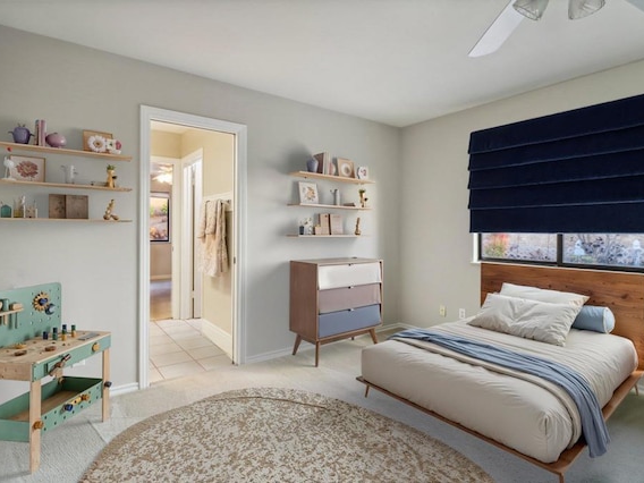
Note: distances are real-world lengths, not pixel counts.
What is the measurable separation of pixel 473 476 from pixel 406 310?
294 cm

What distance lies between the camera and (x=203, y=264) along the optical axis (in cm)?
430

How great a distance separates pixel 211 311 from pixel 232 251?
3.94ft

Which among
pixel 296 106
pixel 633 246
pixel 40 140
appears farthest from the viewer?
pixel 296 106

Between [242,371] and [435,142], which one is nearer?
[242,371]

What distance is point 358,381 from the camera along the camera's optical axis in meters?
3.03

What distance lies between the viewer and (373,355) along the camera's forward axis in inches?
107

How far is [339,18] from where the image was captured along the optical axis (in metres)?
2.39

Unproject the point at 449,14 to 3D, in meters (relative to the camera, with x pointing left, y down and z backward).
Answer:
(-0.79, -1.40, -2.34)

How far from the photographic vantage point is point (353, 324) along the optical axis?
379 cm

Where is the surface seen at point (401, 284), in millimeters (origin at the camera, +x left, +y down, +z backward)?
(-1041, 555, -4940)

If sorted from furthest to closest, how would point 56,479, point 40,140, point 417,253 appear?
1. point 417,253
2. point 40,140
3. point 56,479

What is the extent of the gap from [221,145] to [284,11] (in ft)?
7.16

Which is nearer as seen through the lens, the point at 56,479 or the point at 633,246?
the point at 56,479

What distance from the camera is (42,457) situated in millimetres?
2106

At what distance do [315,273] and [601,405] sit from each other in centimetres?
222

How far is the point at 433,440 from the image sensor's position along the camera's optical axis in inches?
91.1

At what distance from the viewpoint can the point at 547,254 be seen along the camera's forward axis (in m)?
3.72

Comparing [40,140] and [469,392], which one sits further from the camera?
[40,140]

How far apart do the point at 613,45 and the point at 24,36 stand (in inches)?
162

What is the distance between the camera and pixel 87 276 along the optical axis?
110 inches

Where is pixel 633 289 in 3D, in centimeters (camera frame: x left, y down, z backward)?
(-241, 37, -295)

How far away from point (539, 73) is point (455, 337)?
234cm
